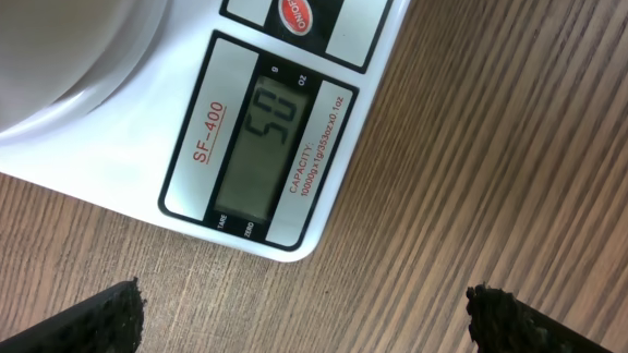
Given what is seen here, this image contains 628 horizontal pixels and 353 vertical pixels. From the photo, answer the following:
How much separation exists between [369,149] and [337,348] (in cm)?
9.2

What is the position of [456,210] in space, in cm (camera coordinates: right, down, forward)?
(6.3, 1.5, 15.6)

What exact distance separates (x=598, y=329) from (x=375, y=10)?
0.180 metres

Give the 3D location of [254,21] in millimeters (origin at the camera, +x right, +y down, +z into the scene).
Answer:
(-21, -54, 123)

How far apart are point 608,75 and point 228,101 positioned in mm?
160

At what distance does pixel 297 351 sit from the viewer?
162 mm

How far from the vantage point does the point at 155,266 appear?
0.154m

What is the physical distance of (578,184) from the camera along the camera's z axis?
0.514ft

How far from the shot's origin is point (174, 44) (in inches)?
4.74

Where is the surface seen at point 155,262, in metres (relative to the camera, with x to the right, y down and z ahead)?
(-0.069, 0.037, 0.154)

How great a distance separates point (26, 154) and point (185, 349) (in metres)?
0.103

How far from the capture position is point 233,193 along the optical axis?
132mm

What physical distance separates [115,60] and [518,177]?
0.539 ft

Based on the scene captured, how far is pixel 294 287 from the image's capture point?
0.518 feet

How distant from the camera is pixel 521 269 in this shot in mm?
161

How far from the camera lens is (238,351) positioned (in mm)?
161

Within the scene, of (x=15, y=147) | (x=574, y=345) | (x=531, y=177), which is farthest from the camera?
(x=531, y=177)

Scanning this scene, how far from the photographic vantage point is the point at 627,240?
0.161 metres

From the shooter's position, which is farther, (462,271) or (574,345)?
(462,271)

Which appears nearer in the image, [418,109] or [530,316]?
[530,316]

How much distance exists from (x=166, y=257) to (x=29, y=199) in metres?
0.061

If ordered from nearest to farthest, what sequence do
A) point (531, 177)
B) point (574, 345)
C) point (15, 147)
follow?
point (574, 345) → point (15, 147) → point (531, 177)

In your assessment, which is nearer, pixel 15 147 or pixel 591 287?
pixel 15 147
